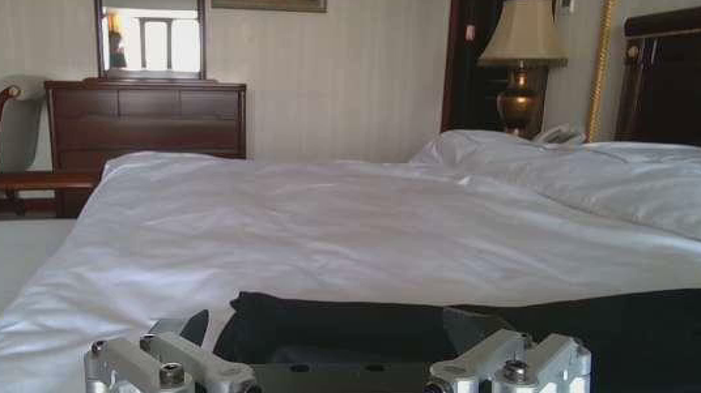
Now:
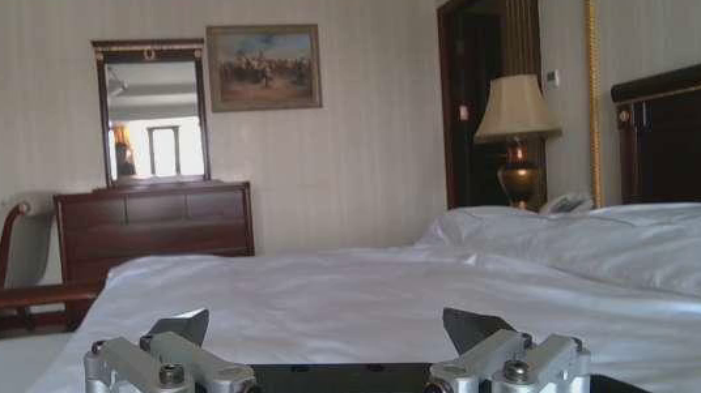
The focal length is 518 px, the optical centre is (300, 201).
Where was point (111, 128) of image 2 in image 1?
[105, 15]
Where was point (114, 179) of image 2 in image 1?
[106, 69]
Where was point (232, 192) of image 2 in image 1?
[227, 93]
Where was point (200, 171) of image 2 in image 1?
[196, 69]
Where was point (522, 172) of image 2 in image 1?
[521, 100]
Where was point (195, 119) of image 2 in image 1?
[193, 13]
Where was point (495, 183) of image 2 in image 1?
[492, 108]
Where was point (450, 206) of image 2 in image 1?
[445, 126]
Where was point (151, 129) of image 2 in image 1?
[142, 20]
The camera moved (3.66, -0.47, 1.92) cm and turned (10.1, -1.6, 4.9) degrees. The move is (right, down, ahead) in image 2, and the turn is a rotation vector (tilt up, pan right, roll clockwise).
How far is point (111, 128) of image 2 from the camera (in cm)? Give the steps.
Same point in image 1: (105, 15)
Lens distortion: small
With the camera's turn undone = (105, 15) rotated by (-10.1, 1.6, -4.9) degrees = (119, 130)
Parallax in x = 119 - 111 = 8 px, too small to triangulate
Depth ~ 346.7 cm
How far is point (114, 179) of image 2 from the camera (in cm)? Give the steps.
Same point in image 1: (106, 69)
Lens distortion: small
With the camera's turn undone = (106, 69) rotated by (-10.1, 1.6, -4.9) degrees = (121, 179)
Parallax in x = 121 - 114 = 7 px, too small to triangulate
Depth ~ 346.5 cm
